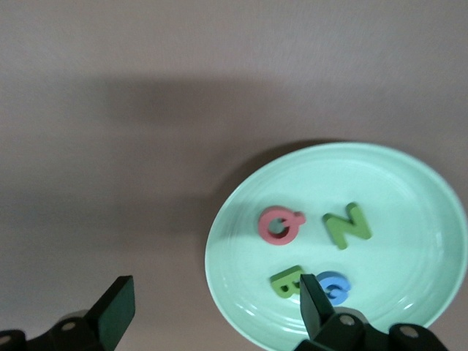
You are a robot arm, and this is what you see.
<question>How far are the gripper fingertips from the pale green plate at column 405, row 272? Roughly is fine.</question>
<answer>roughly 0.17m</answer>
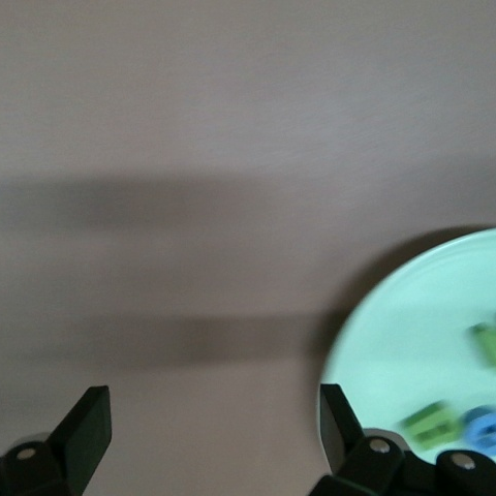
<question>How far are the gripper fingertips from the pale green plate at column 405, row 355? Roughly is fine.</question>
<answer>roughly 0.13m</answer>
